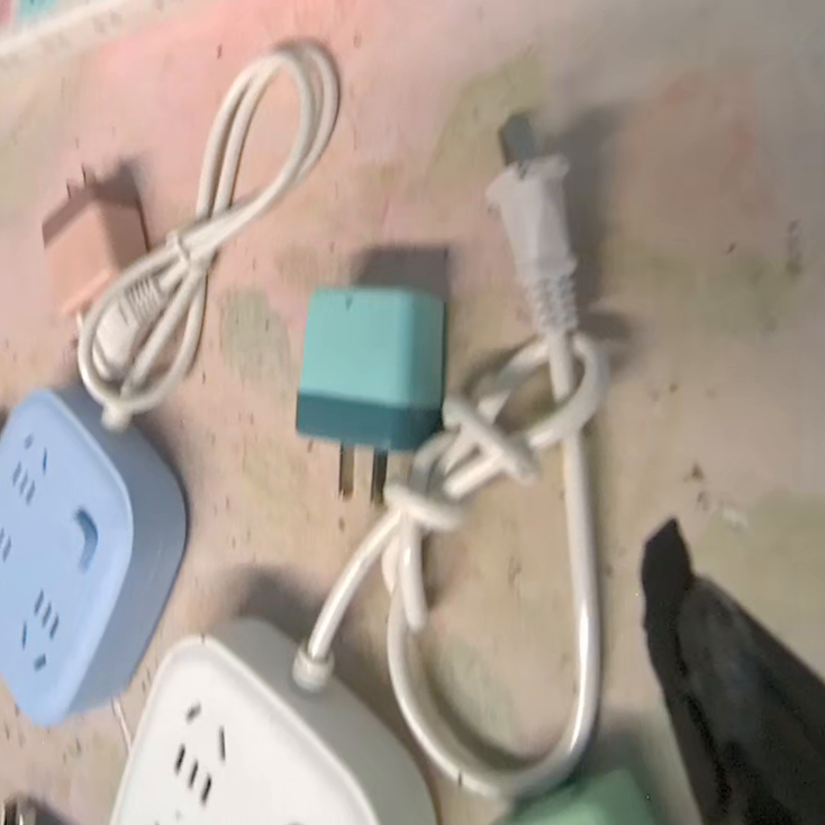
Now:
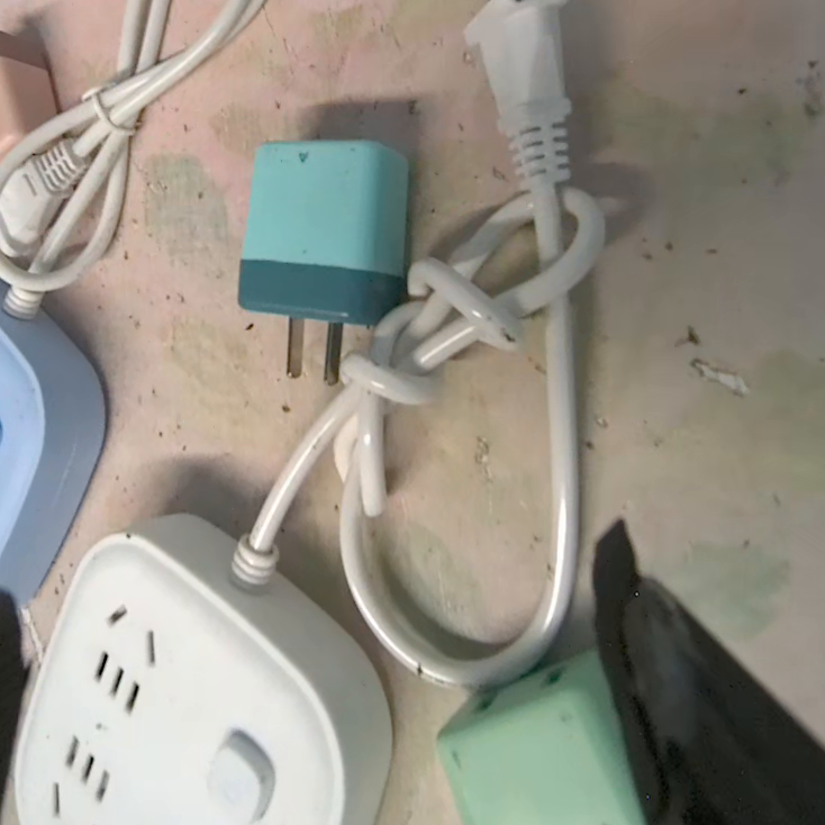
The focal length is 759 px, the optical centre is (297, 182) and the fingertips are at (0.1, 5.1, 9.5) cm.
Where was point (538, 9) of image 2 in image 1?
[542, 181]
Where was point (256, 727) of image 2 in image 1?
[312, 823]
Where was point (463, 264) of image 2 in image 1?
[488, 402]
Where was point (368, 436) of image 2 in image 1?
[409, 557]
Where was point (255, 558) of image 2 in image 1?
[313, 665]
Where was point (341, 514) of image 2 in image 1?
[388, 627]
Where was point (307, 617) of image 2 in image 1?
[359, 721]
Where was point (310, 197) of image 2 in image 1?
[355, 338]
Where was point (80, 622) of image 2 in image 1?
[162, 716]
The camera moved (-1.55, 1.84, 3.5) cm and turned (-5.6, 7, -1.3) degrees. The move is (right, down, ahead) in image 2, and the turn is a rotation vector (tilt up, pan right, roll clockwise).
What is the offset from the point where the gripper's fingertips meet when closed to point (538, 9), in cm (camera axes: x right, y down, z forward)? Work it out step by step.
Same point in image 1: (542, 181)
Lens distortion: small, but non-square pixels can throw off triangulation
Depth ≈ 18.2 cm
Right of the camera ≈ 5.8 cm
Down from the camera ≈ -3.9 cm
Offset = (right, down, depth) − fingertips = (5.8, -3.9, 18.2) − (0.1, 5.1, 9.5) = (5.7, -9.0, 8.7) cm
If I closed now, would that point be between the fingertips? no
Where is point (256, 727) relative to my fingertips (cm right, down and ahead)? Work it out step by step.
Same point in image 1: (312, 823)
Lens distortion: small
Without the rotation = (312, 823) rotated by (5.6, -7, 1.3) degrees = (208, 708)
Parallax in x = 208 − 256 = -48 px
Pixels from centre = 208 − 297 = -89 px
Depth = (focal length × move right − pixels from centre × move ahead) ÷ parallax = (759 × (-1.55) − (-89) × 3.5) ÷ (-48) = (-1176.45 − (-311.5)) ÷ (-48) = -864.95 ÷ (-48) = 18.0 cm
Right of the camera ≈ -1.0 cm
Down from the camera ≈ 12.0 cm
Offset = (right, down, depth) − fingertips = (-1.0, 12.0, 18.0) − (0.1, 5.1, 9.5) = (-1.1, 6.9, 8.5) cm
If I closed now, would that point be between the fingertips? no
